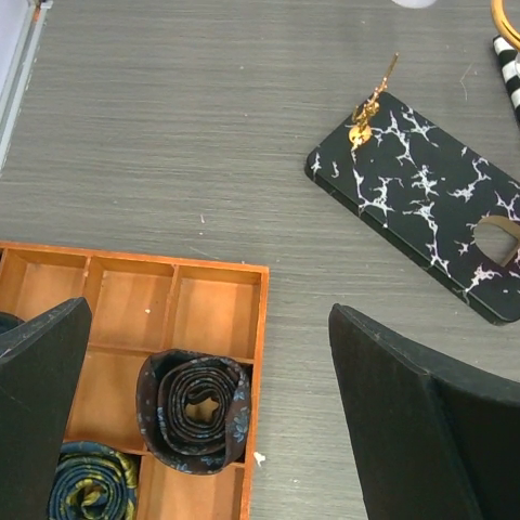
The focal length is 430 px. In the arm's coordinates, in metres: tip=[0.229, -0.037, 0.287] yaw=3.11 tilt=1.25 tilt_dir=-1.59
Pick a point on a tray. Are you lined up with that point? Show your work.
Tray: at (153, 303)
Where the gripper would land if lowered vertically: (223, 376)
Gap right in the image ≈ -0.071 m
Gap up in the image ≈ 0.076 m
Image right, in the arm's axes = (cos(yaw), sin(yaw)) = (cos(3.11), sin(3.11)) = (-1.000, 0.032)
Image up, in the arm's axes = (-sin(yaw), cos(yaw)) = (-0.032, -1.000)
Move = gap right × image right + gap up × image up = -0.071 × (-1.000, 0.032) + 0.076 × (-0.032, -1.000) = (0.069, -0.078) m
Goal = tip + move = (0.229, -0.037) + (0.069, -0.078) = (0.298, -0.115) m
Distance to move = √(0.069² + (-0.078)²) = 0.104 m
Lined up (within 0.02 m)? 0.104 ≥ 0.02, so no
